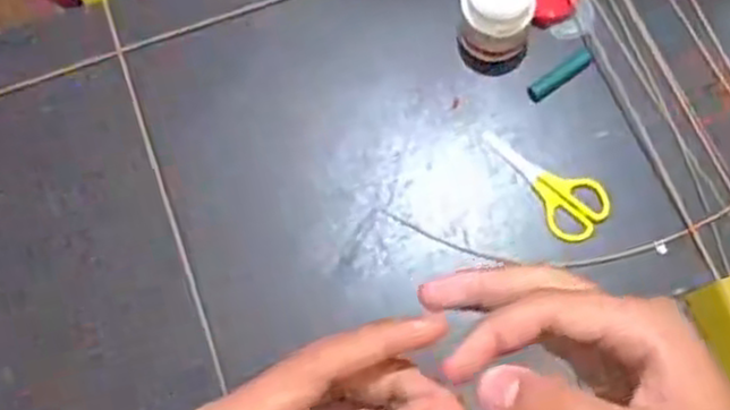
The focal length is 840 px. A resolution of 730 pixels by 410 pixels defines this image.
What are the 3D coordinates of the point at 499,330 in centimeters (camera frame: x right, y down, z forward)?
(5.2, 4.8, 31.8)

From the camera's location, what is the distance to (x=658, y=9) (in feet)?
2.325

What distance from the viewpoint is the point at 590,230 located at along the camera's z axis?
67.0 centimetres

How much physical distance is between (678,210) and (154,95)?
1.462 feet

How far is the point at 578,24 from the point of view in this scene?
70.8cm

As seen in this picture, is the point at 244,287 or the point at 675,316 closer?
the point at 675,316

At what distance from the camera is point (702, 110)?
0.691m

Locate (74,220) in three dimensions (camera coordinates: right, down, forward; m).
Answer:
(-0.253, 0.014, 0.748)

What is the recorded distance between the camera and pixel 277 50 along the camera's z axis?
0.731 m

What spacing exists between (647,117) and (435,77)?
181 millimetres

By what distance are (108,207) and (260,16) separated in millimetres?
217

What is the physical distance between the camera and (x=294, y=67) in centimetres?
73.0

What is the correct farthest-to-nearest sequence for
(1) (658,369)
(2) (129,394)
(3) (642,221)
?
(2) (129,394), (3) (642,221), (1) (658,369)

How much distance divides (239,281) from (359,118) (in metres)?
0.171

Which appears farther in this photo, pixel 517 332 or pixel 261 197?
pixel 261 197

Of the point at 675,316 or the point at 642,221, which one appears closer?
the point at 675,316

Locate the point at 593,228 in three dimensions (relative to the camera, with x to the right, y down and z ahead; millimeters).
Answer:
(186, 19, 670)

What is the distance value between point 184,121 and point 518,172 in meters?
0.285

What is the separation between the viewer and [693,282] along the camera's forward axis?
2.149 ft

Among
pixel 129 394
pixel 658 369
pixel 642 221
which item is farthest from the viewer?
pixel 129 394

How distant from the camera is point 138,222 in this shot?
2.506 feet

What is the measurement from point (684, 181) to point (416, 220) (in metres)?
0.224

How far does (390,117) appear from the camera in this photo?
717 millimetres
